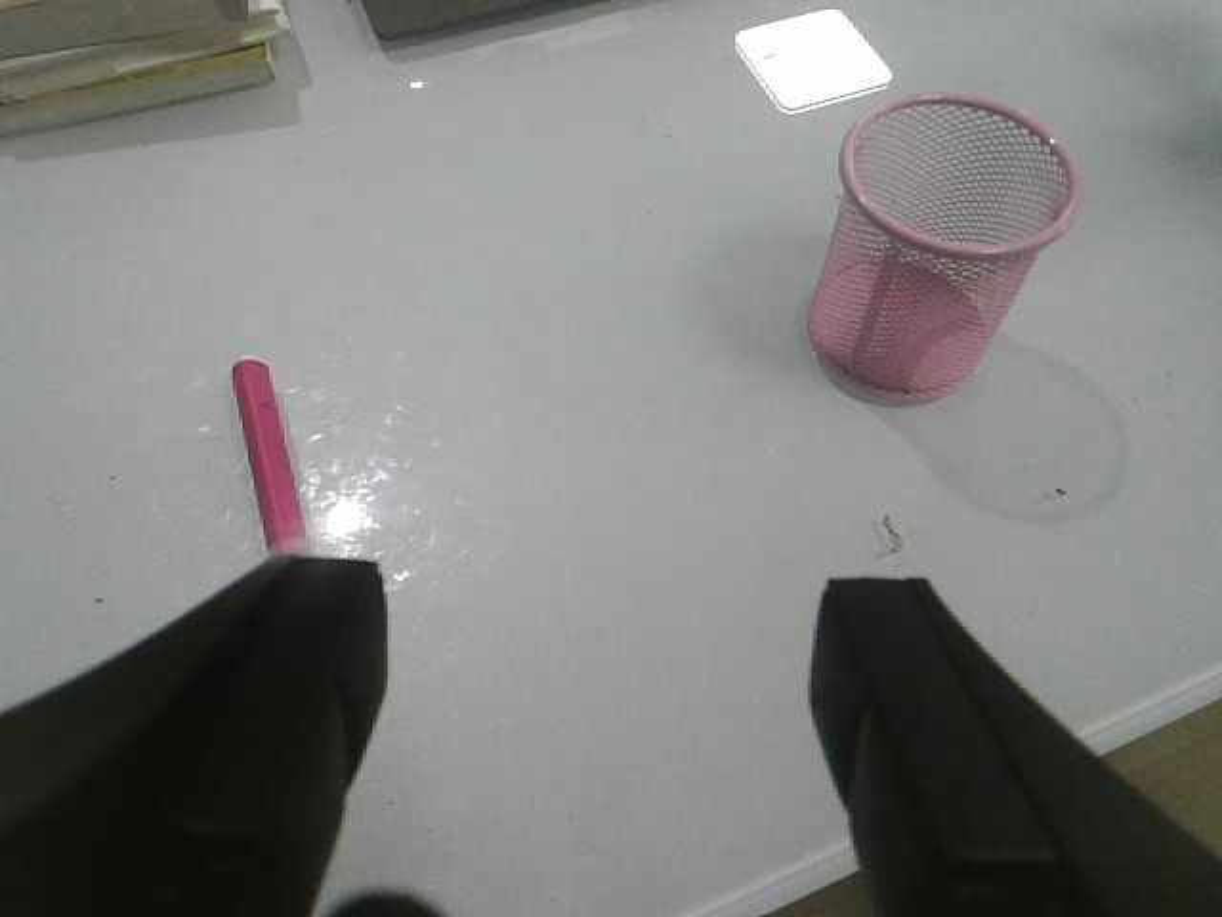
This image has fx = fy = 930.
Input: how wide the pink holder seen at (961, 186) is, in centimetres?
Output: 8.1
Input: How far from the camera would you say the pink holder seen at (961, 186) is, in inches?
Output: 15.7
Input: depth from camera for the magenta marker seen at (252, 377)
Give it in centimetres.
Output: 40.8
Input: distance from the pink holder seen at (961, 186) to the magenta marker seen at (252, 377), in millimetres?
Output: 314
